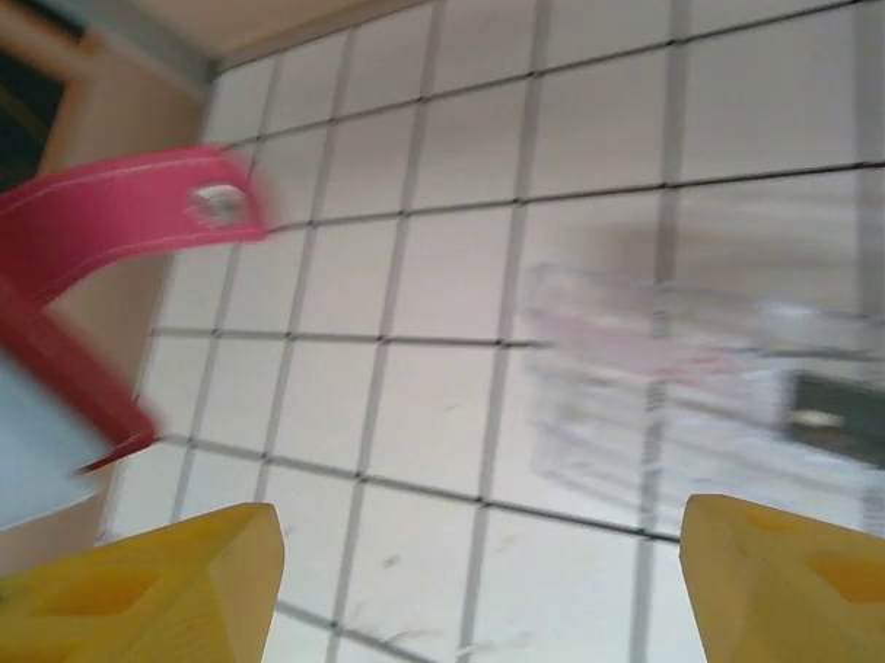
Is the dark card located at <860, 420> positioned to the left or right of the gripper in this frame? Right
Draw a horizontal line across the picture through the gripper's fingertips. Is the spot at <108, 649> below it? Yes
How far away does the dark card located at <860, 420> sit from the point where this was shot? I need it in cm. 20.6 centimeters
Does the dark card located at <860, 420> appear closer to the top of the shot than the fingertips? Yes
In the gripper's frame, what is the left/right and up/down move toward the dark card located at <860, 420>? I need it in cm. 14.0 centimeters right, 5.2 centimeters down
